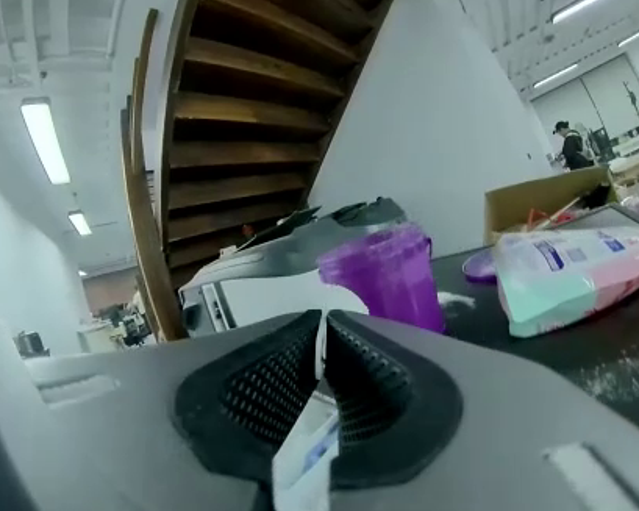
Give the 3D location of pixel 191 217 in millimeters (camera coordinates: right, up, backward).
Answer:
(-903, 231, -1543)

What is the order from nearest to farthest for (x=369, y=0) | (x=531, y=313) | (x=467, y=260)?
(x=531, y=313)
(x=467, y=260)
(x=369, y=0)

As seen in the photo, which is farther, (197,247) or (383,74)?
(197,247)

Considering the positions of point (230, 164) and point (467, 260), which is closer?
point (467, 260)

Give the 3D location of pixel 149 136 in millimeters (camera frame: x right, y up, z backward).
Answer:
(-1162, 728, -1252)

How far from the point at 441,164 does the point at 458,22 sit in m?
1.063

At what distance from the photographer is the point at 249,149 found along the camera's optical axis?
1397mm

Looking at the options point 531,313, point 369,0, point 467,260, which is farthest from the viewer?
point 369,0

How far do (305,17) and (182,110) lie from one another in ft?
2.930

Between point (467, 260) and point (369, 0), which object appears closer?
point (467, 260)

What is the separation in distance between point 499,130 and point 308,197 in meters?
1.567

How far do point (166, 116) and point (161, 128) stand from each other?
81mm

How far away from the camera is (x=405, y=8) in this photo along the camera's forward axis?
0.990 m

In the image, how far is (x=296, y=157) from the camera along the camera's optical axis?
165.9 cm

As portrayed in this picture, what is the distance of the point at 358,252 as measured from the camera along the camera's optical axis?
0.282 meters

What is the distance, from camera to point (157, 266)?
1.374m

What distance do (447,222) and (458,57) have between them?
3.699 ft

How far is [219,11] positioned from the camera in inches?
24.87

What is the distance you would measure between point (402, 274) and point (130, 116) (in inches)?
72.55

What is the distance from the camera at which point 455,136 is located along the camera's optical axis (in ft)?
4.069

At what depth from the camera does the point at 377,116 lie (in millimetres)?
1445

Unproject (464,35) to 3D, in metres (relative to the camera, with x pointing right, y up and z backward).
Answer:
(0.964, 1.379, -0.938)

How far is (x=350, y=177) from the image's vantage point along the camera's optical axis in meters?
1.749
